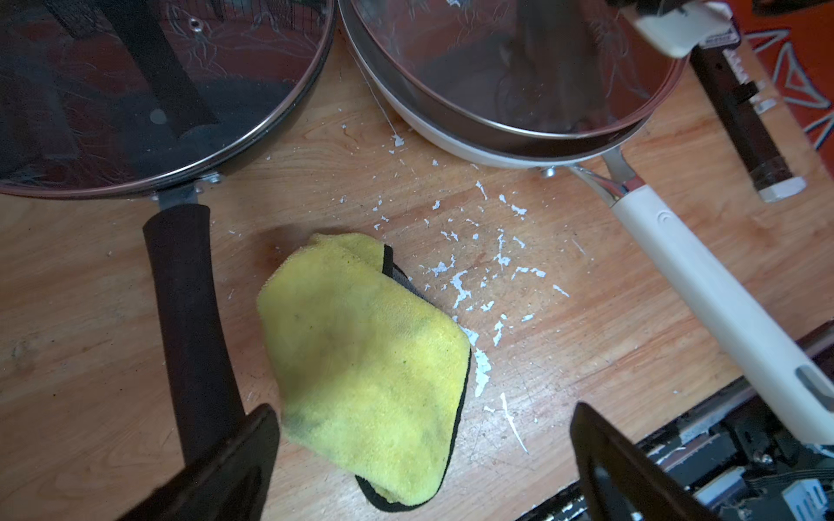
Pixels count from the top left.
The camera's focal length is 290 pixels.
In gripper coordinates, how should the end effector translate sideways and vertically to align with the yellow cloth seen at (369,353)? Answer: You'd move 37 millimetres left and 64 millimetres down.
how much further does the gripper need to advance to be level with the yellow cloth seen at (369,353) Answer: 91 millimetres forward.
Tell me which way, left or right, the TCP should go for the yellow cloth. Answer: For the yellow cloth, it's left.
